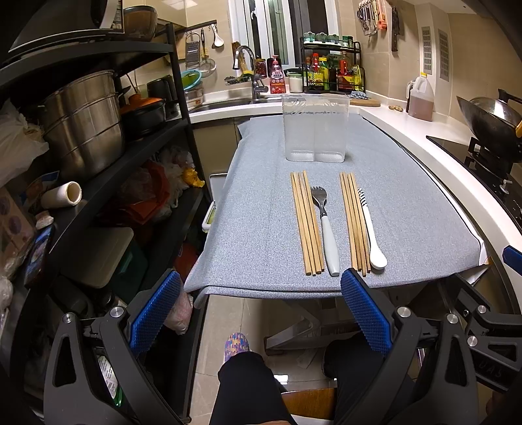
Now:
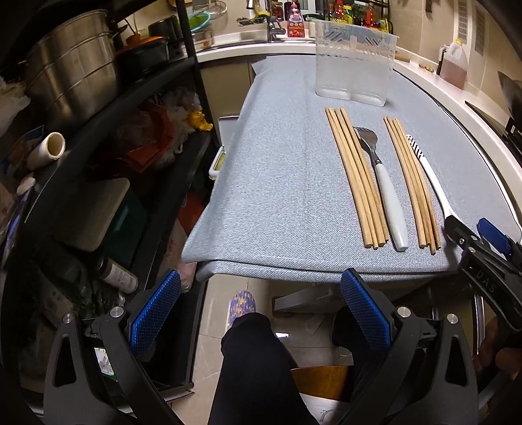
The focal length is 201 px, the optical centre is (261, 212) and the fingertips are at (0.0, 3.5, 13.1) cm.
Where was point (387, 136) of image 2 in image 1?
[339, 190]
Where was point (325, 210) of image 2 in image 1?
[279, 253]
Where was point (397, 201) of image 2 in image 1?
[334, 243]
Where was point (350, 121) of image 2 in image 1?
[309, 182]
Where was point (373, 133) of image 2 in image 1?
[324, 191]
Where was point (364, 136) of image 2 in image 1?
[316, 195]
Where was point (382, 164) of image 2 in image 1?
[327, 216]
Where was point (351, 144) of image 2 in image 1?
[305, 202]
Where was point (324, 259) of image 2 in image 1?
[276, 283]
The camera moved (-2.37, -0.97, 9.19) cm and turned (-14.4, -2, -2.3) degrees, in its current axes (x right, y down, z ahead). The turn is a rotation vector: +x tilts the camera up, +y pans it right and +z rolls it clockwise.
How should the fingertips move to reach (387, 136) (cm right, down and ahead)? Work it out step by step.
Match in image 1: (339, 190)
Lens distortion: too large to triangulate
Depth ≈ 23.7 cm
Right of the camera ≈ 18.4 cm
Down from the camera ≈ -11.2 cm
Offset = (right, down, depth) − fingertips = (18.4, -11.2, 23.7) − (0.0, 3.5, 13.1) = (18.4, -14.7, 10.6) cm
Between the fingers? no
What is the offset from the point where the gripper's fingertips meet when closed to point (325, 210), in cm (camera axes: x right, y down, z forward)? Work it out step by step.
Match in image 1: (279, 253)
Lens distortion: small
With the camera's turn undone = (279, 253) rotated by (14.4, 2, 2.3) degrees = (285, 203)
Parallax in x = 285 − 325 = -40 px
Pixels from centre = 285 − 261 = 24 px
Depth = (focal length × move right − pixels from centre × move ahead) ÷ parallax = (201 × (-2.37) − 24 × 9.19) ÷ (-40) = (-476.37 − 220.56) ÷ (-40) = -696.93 ÷ (-40) = 17.4 cm
Right of the camera ≈ 5.7 cm
Down from the camera ≈ -0.2 cm
Offset = (right, down, depth) − fingertips = (5.7, -0.2, 17.4) − (0.0, 3.5, 13.1) = (5.7, -3.7, 4.3) cm
Between the fingers? no
